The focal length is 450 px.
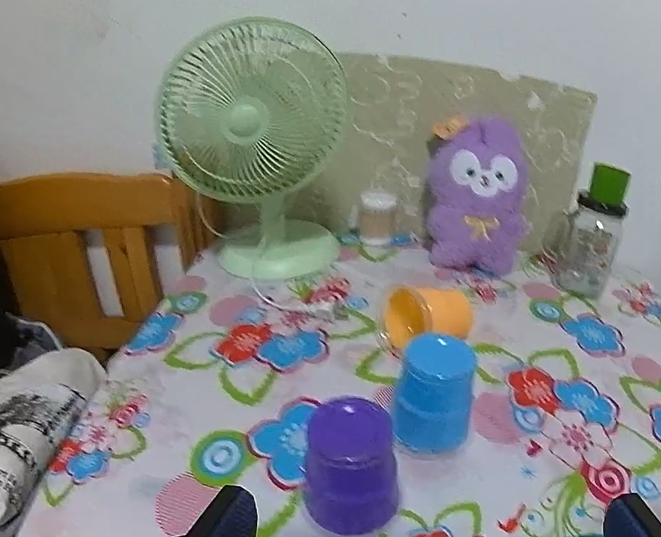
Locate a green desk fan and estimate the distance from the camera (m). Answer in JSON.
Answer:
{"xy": [256, 150], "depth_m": 0.473}

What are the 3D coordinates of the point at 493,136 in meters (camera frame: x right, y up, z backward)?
(0.221, 0.199, -0.595)

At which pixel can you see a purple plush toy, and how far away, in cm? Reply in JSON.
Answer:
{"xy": [478, 201], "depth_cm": 57.6}

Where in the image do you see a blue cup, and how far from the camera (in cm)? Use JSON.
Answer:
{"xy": [432, 397], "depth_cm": 29.9}

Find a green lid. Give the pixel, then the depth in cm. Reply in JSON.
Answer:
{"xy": [608, 186], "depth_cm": 49.4}

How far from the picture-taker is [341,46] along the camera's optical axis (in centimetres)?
60.6

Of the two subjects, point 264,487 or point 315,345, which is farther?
point 315,345

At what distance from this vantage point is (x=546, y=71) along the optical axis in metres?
0.567

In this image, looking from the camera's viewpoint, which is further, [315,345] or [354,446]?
[315,345]

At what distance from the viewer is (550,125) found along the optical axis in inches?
23.72

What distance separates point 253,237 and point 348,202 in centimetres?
16.1

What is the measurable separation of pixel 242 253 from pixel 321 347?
0.217 metres

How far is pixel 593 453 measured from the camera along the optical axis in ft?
1.014

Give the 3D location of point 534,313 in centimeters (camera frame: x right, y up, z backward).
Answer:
(25.3, -5.1, -51.3)

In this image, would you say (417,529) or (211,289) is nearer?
(417,529)

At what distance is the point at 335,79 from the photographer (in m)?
0.456

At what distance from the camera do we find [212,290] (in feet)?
1.858

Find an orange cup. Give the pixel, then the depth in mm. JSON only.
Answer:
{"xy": [428, 313], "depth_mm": 403}

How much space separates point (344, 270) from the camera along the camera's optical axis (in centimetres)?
61.0

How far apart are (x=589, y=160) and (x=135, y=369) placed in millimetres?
689

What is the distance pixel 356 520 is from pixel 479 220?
0.440 meters

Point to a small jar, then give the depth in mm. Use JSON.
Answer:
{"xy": [376, 219], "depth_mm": 666}

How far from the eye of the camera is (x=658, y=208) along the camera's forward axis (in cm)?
61.5
